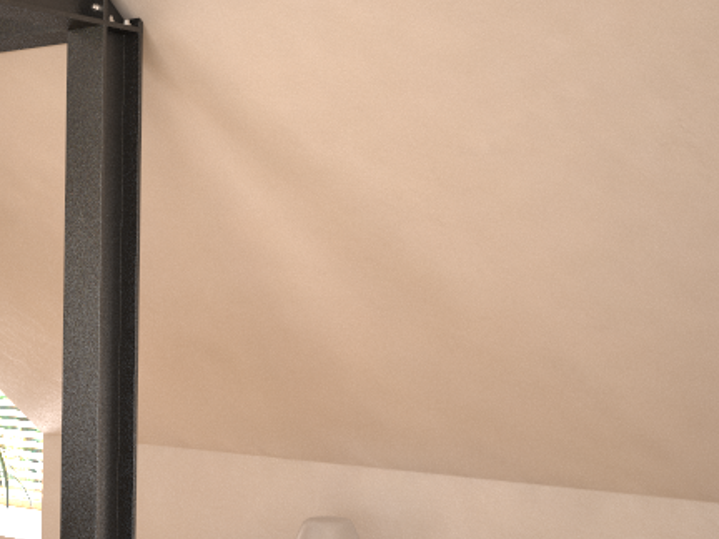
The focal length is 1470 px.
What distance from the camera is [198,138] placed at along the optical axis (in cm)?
405

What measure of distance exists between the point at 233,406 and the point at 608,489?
1395 millimetres

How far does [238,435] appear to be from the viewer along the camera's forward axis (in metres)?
5.46

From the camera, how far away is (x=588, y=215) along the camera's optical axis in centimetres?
365

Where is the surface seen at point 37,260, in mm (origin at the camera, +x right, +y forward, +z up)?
(-1101, 5005, 31)

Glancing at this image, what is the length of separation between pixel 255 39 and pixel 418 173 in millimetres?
543

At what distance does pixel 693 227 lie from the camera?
139 inches

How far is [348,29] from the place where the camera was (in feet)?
11.3

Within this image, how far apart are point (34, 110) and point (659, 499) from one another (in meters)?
2.23

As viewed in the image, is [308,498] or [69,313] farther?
[308,498]

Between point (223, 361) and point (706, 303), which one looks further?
point (223, 361)

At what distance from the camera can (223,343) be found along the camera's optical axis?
4938 millimetres

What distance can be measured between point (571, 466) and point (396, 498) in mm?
760

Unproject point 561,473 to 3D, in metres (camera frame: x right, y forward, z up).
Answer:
(0.64, 4.71, -0.65)

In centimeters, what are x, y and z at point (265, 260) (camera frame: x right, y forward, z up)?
(-28, 441, 3)

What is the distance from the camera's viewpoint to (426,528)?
16.7 ft

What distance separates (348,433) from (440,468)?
338mm

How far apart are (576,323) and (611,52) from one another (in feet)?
3.41

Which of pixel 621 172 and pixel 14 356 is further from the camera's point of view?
pixel 14 356

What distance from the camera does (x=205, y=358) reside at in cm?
508

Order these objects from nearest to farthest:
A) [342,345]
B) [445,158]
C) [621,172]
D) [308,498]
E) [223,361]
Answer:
[621,172], [445,158], [342,345], [223,361], [308,498]

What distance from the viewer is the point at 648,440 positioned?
4.34m

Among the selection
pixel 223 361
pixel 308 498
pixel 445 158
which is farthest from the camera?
pixel 308 498
